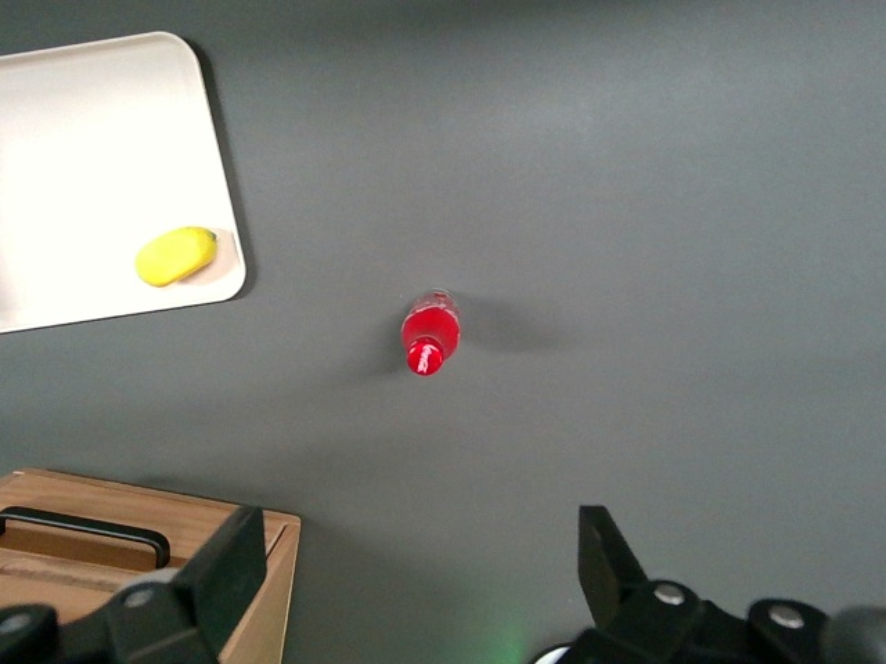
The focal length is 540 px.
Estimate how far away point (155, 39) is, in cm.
50.5
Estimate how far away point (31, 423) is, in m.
0.60
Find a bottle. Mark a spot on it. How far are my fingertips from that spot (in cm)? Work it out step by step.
Where the fingertips would meet: at (415, 516), depth ≈ 15.5 cm
Bottle: at (432, 331), depth ≈ 43.0 cm
Forward = object depth - fingertip depth = 43.0 - 15.5 = 27.5 cm
Right of the fingertips ≈ -0.4 cm
Down from the fingertips ≈ -5.5 cm
Distance = √(forward² + right² + down²) = √(27.5² + (-0.4)² + (-5.5)²) = 28.0 cm
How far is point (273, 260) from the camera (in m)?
0.56
